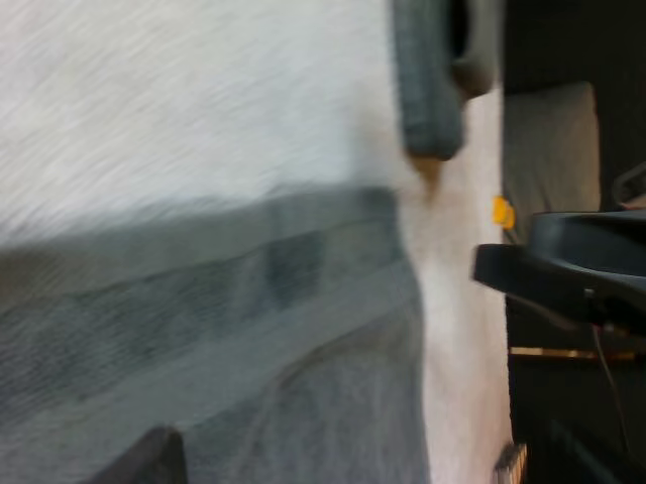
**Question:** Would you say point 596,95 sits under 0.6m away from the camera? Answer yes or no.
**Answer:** No.

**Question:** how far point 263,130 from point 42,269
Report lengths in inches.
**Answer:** 4.6in.

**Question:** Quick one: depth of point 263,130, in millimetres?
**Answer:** 259mm.

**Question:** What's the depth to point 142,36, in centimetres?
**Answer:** 19.7cm.

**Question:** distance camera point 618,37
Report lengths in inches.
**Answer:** 46.0in.

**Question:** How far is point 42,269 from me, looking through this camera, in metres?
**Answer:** 0.170m.

